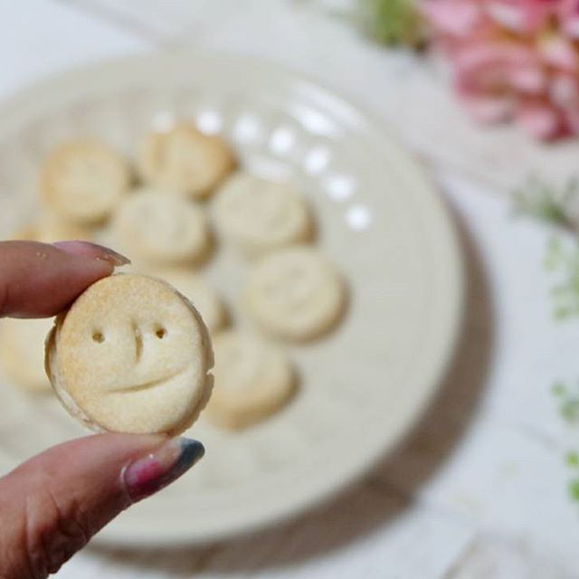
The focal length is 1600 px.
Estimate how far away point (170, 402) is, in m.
0.331
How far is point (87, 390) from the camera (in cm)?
32.8
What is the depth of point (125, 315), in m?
0.329
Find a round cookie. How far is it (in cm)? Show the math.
Position in the image: (131, 357)
Edges: (57, 319), (209, 395)
Apparent size = √((209 − 57)² + (395 − 319)²) = 170 px
Actual size ≈ 3.5 cm
Distance from the camera = focal length × actual size ÷ apparent size = 1600 × 3.5 ÷ 170 = 32.9 cm
